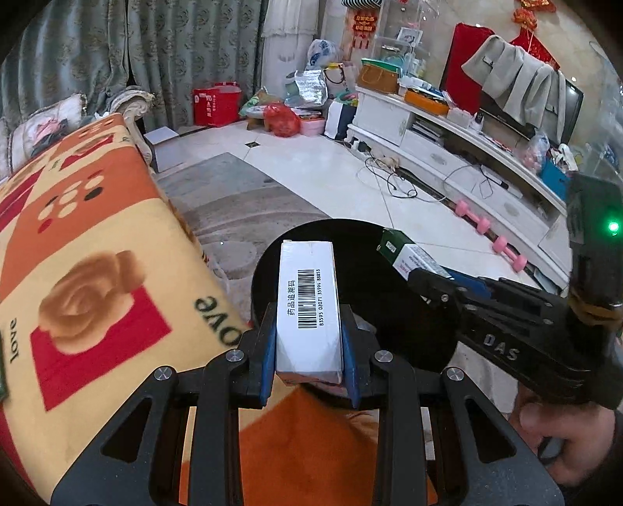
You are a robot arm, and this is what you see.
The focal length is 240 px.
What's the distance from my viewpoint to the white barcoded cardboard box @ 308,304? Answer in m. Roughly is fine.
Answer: 0.11 metres
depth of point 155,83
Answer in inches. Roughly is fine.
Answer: 48 inches
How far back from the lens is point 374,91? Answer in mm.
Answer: 1246 millimetres
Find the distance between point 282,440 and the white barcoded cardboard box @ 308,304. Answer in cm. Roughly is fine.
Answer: 9 centimetres
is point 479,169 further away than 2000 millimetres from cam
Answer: no
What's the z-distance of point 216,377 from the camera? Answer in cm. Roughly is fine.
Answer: 7 centimetres
